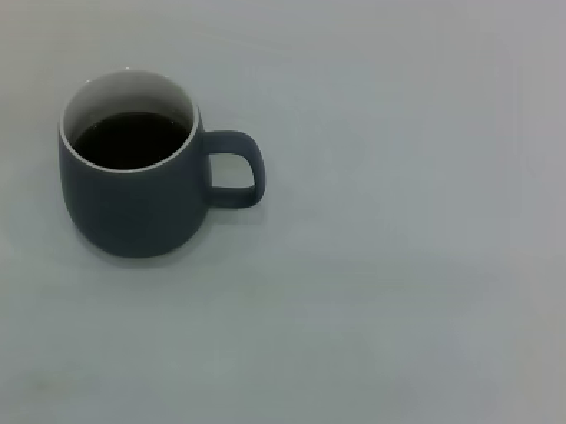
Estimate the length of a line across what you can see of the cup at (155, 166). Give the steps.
True size ≈ 11.0 cm
Edges: (106, 76), (193, 234)
Size in the image = √((193 - 106)² + (234 - 76)²) = 180 px
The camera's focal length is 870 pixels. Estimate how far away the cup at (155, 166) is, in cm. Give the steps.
Depth = focal length · true size / size in the image = 870 · 11.0 / 180 = 53.2 cm
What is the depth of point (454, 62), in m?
0.65
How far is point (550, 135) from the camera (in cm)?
61.3
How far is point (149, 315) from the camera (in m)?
0.54
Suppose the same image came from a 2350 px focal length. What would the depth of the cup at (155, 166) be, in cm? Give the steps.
Depth = focal length · true size / size in the image = 2350 · 11.0 / 180 = 143.6 cm
